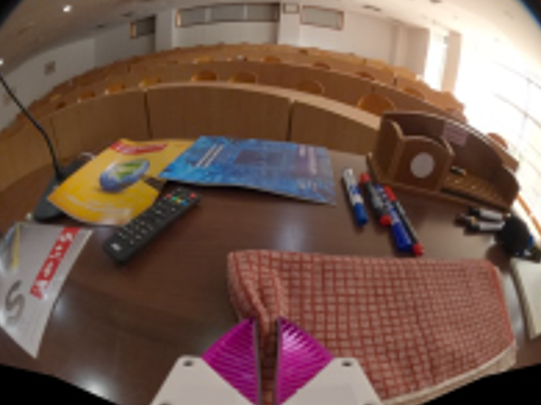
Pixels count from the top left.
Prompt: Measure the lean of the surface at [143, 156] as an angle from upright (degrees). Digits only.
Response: 87

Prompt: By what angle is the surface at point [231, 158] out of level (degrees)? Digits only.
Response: 2

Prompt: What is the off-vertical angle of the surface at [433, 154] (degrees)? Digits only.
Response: 3

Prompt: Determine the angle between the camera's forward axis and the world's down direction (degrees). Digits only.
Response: 53

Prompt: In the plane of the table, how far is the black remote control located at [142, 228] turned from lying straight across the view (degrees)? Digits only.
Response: 64

